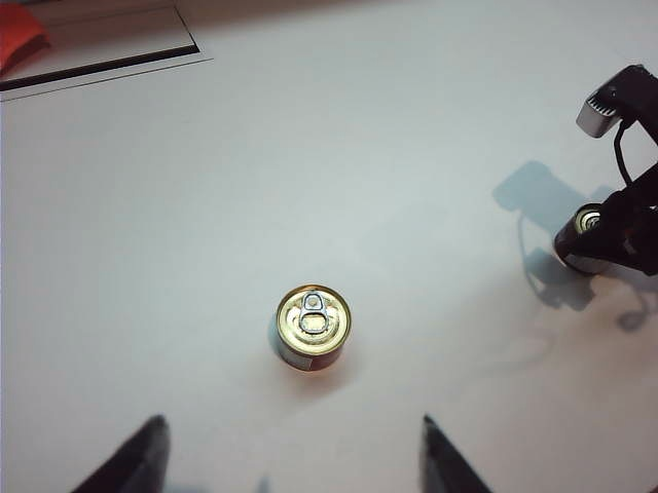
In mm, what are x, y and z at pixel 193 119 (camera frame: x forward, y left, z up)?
(473, 145, 130)

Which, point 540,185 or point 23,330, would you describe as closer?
point 23,330

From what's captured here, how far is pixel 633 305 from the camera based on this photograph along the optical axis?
418 mm

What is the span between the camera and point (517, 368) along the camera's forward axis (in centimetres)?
37.2

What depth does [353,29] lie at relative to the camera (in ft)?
1.932

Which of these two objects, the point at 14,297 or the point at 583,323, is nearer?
the point at 14,297

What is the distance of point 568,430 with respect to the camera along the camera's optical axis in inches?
13.80

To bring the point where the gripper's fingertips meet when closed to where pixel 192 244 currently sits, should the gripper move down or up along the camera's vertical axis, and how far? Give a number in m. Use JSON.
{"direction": "up", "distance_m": 0.040}

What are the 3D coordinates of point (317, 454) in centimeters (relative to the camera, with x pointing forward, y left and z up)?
(32.1, 1.4, -14.2)

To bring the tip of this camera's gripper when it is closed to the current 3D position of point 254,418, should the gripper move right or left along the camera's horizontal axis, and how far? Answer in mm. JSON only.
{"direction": "left", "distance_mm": 49}

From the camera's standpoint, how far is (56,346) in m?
0.338

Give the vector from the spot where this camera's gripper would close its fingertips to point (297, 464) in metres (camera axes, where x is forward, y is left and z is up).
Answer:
(0.221, 0.018, -0.108)

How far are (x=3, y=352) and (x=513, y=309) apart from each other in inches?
15.48

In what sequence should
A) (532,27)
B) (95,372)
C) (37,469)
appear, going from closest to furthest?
(37,469), (95,372), (532,27)

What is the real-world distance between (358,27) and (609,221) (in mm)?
396

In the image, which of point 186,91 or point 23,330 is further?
point 186,91

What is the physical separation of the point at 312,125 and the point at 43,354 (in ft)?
1.033

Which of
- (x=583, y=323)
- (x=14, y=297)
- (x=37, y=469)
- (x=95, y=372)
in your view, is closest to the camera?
(x=37, y=469)

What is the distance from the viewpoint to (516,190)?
0.475 m

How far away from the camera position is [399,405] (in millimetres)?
345

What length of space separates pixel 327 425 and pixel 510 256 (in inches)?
8.92

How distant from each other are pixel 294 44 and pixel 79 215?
1.034 feet

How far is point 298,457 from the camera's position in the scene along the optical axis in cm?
31.8

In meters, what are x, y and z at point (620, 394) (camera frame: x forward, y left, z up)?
(0.370, -0.223, -0.116)

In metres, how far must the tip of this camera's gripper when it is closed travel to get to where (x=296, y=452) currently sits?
0.248

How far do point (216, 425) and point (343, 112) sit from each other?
1.109 feet

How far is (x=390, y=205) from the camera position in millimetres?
445
